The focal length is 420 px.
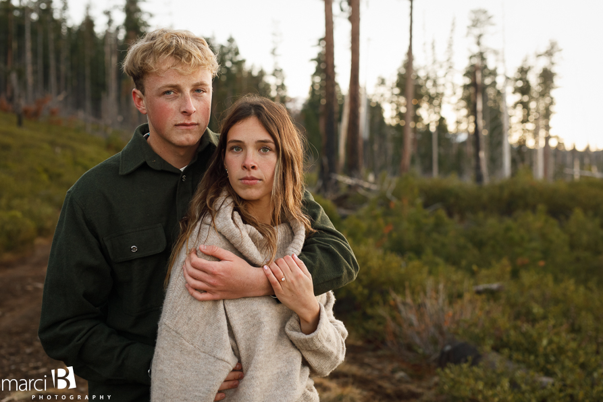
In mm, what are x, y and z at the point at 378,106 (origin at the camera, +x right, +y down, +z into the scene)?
(10766, -13172, 59437)

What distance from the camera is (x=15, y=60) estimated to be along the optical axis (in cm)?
4431

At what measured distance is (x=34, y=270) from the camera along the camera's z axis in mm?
8080

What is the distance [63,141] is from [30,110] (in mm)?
10125

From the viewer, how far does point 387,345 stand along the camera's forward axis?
5.82m

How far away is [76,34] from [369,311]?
59.6 meters

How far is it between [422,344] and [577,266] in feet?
16.9

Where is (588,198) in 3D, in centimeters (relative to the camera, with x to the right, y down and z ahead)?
(843, -7, 1248)

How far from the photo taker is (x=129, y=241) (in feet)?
5.87

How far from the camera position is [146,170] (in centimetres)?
190

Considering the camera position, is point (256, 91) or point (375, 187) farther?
point (375, 187)

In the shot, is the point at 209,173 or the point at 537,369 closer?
the point at 209,173

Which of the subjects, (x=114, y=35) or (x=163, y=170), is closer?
(x=163, y=170)

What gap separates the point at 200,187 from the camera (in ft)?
6.22

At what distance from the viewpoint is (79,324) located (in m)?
1.69

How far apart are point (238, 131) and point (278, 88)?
164 ft

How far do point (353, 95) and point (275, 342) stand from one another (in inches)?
591

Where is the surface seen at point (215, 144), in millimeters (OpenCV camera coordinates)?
(-421, -277, 2086)

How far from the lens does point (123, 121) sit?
53.1 metres

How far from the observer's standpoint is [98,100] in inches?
2229

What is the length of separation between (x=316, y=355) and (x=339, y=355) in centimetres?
13

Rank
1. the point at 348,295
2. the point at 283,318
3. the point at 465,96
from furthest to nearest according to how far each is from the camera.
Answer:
the point at 465,96 → the point at 348,295 → the point at 283,318

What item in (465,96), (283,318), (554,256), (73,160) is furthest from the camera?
(465,96)
